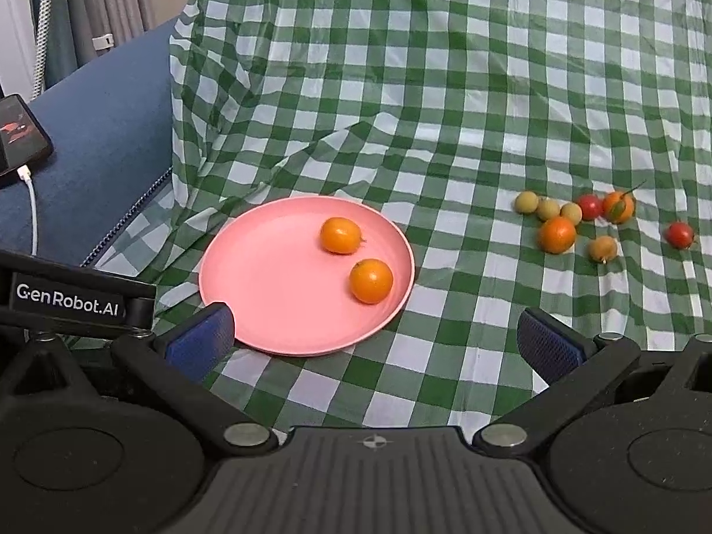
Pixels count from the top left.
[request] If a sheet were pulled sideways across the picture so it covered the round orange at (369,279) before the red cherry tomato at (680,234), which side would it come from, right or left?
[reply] left
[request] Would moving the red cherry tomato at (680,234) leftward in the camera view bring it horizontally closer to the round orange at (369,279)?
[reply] yes
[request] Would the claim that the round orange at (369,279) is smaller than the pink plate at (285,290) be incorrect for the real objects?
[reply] no
